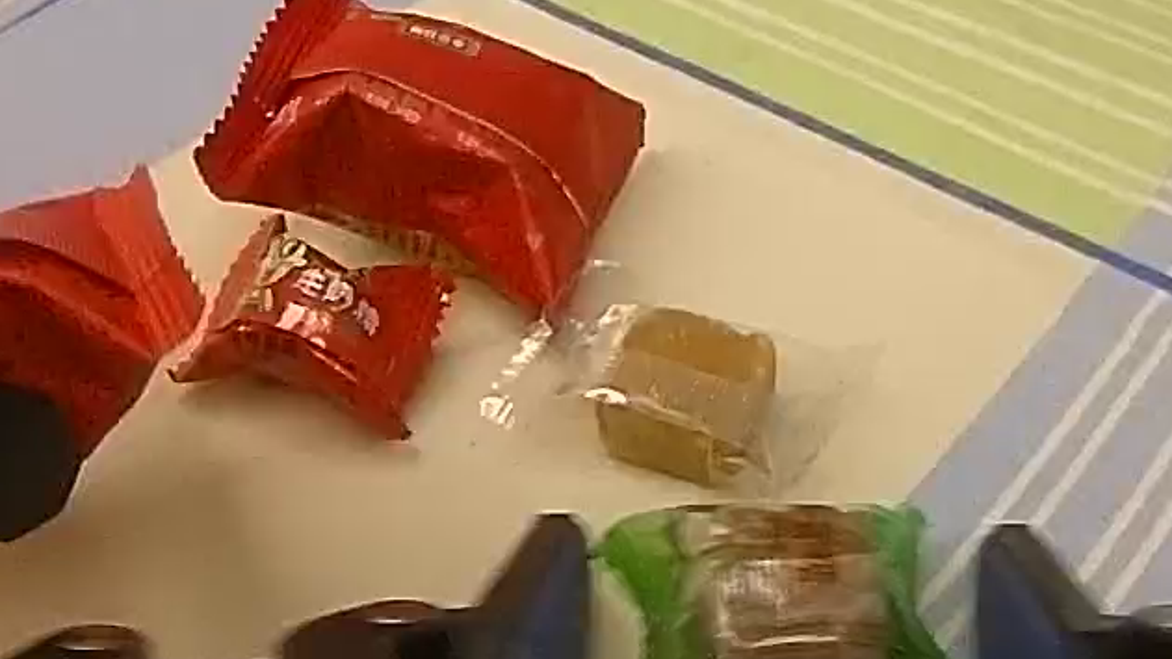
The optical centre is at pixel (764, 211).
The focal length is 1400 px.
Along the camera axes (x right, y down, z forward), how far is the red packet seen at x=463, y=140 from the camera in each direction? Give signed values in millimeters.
[-46, -12, 200]
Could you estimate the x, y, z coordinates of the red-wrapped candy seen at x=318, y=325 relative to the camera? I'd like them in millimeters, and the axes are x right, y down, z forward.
[-65, 15, 189]
